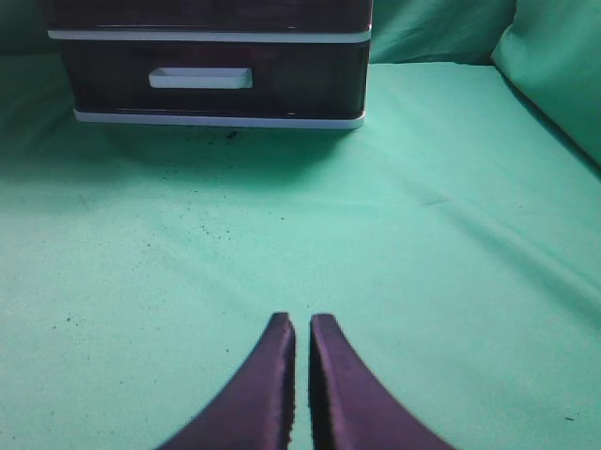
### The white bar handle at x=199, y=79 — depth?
~440 millimetres

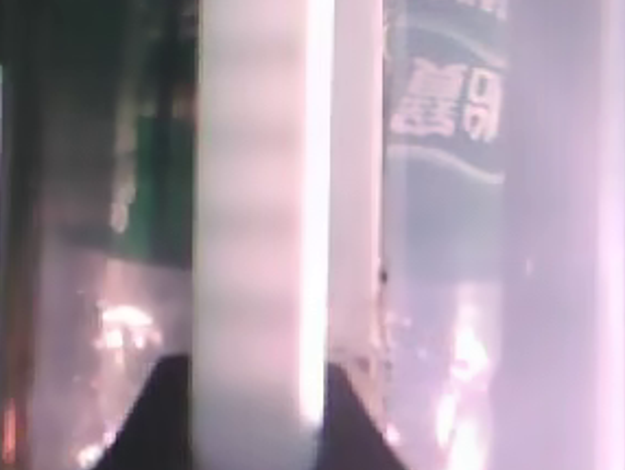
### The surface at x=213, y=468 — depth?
~95 millimetres

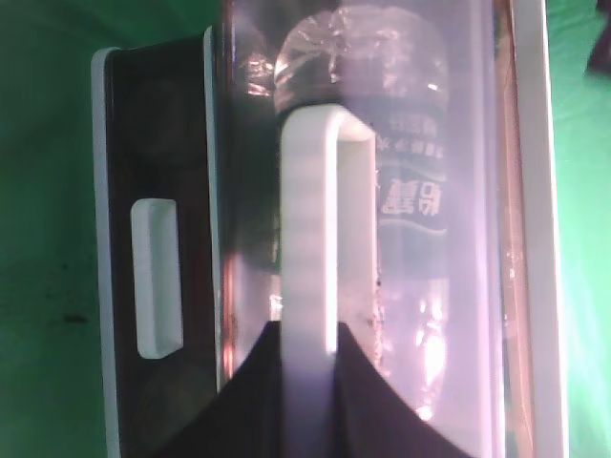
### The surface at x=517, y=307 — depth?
~249 millimetres

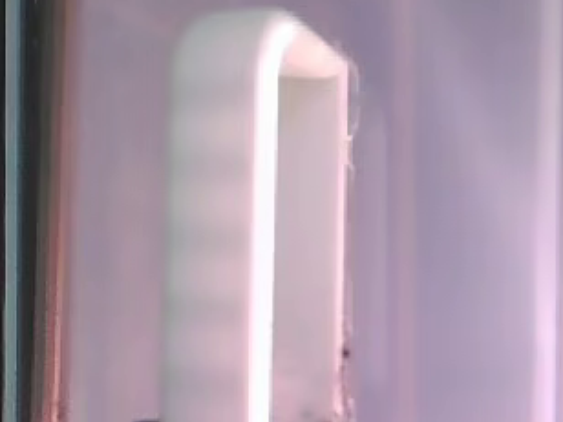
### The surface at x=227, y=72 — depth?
~95 millimetres

